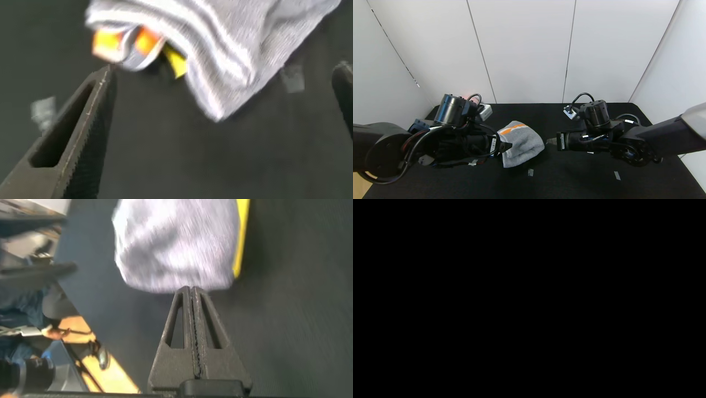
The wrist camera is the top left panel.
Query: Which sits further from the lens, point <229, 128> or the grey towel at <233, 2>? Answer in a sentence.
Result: In this photo, of the grey towel at <233, 2> and point <229, 128>, the more distant one is point <229, 128>.
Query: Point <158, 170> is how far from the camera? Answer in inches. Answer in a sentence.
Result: Measured from the camera, point <158, 170> is 10.6 inches away.
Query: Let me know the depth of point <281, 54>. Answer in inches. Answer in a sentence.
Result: The depth of point <281, 54> is 8.9 inches.
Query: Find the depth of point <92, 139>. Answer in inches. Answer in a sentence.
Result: The depth of point <92, 139> is 3.5 inches.
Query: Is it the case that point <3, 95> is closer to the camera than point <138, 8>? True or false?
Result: False
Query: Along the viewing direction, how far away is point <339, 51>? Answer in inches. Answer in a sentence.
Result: The z-distance from the camera to point <339, 51> is 11.0 inches.
